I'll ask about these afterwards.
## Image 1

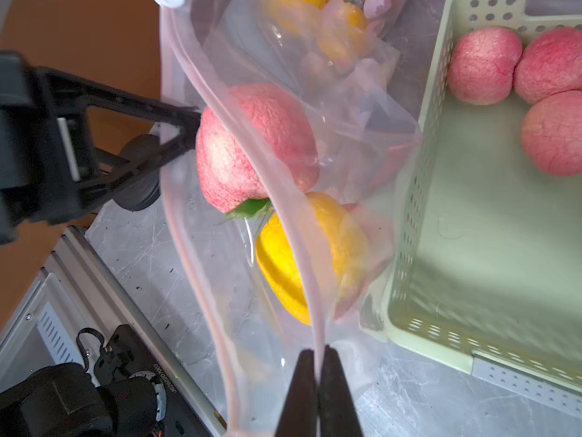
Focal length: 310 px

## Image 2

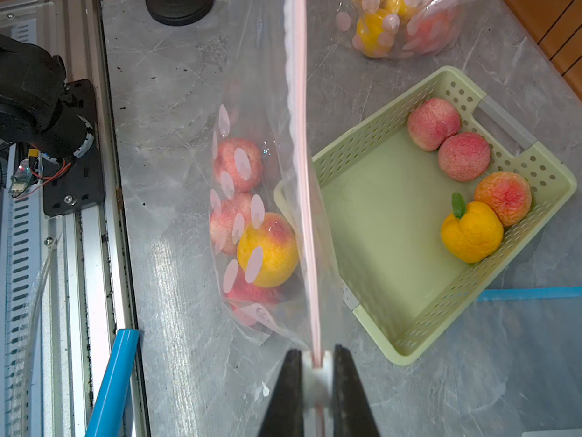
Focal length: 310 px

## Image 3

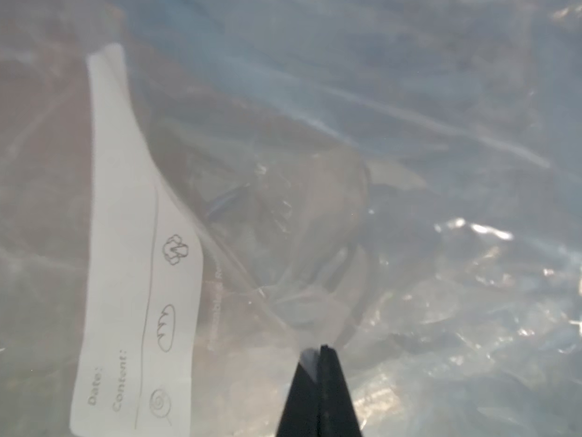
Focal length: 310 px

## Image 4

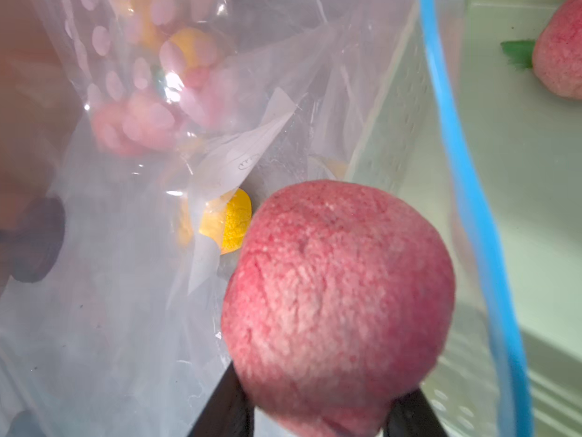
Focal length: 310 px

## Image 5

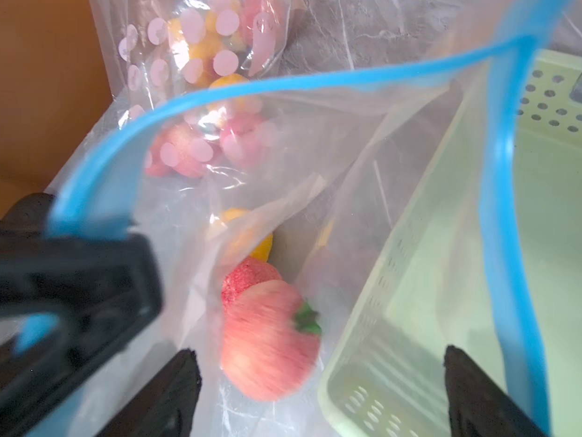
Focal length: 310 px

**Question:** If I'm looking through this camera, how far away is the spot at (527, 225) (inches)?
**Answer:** 10.2 inches

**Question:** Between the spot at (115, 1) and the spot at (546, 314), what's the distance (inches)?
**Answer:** 20.6 inches

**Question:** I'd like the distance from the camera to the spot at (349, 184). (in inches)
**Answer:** 13.2 inches

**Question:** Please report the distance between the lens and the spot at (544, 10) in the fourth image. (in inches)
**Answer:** 8.1 inches

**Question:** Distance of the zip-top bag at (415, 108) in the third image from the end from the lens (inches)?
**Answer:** 5.9 inches

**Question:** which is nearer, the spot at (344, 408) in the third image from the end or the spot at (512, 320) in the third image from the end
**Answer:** the spot at (344, 408) in the third image from the end

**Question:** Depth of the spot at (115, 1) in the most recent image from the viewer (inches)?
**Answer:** 14.3 inches

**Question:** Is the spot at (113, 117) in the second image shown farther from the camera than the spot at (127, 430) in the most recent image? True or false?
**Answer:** true

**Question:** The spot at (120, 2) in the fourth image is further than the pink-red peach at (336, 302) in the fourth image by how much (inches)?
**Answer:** 9.2 inches

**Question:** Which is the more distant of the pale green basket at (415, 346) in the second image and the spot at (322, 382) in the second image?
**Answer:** the pale green basket at (415, 346) in the second image

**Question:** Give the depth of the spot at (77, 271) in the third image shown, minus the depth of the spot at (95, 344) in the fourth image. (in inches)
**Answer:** -9.8 inches

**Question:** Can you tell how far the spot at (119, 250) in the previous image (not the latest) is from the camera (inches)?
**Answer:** 16.2 inches

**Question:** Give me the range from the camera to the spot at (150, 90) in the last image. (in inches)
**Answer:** 13.9 inches

